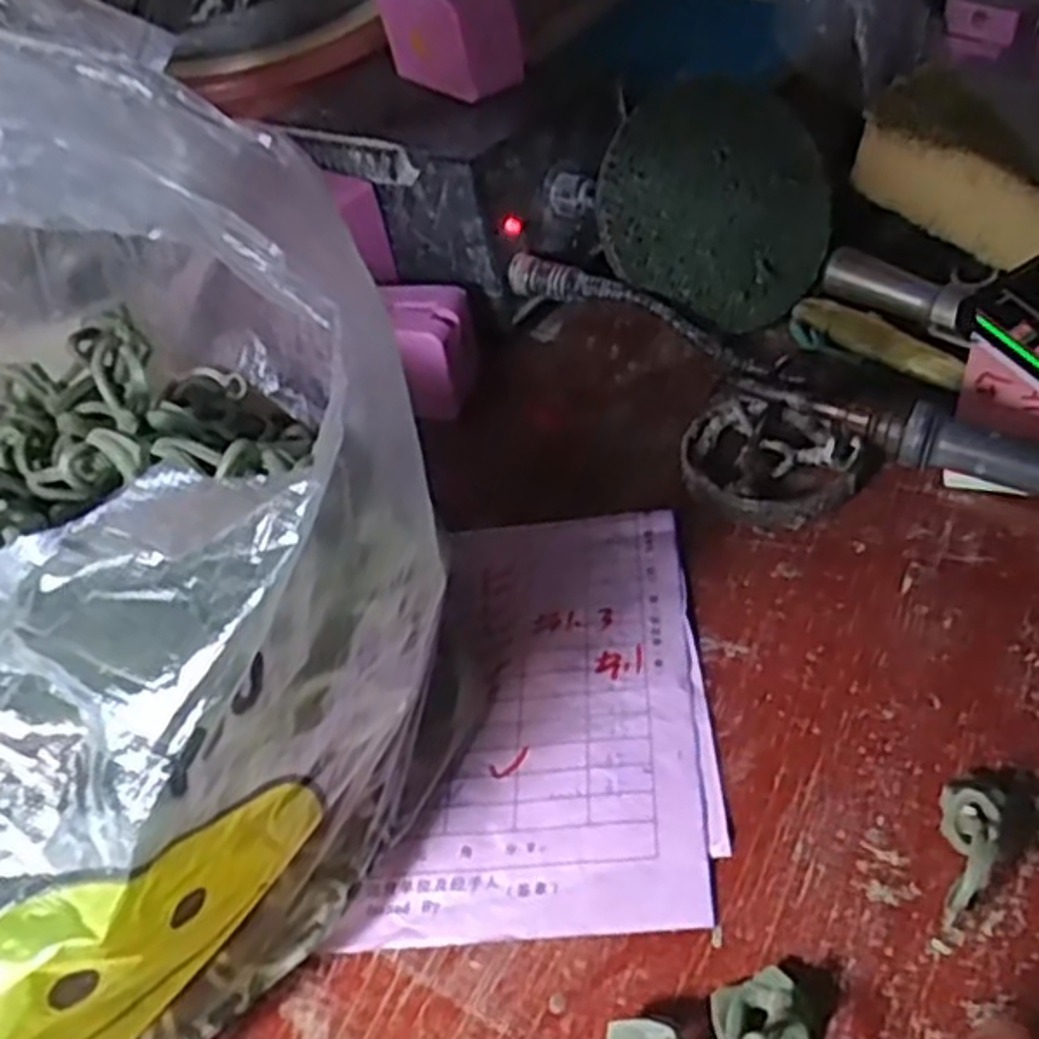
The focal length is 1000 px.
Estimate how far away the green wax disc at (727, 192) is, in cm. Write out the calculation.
Edge pixels: (722, 79), (724, 334)
Actual size ≈ 11.2 cm
Size in the image = √((724 − 722)² + (334 − 79)²) = 255 px
Depth = focal length × actual size ÷ size in the image = 1000 × 11.2 ÷ 255 = 43.9 cm
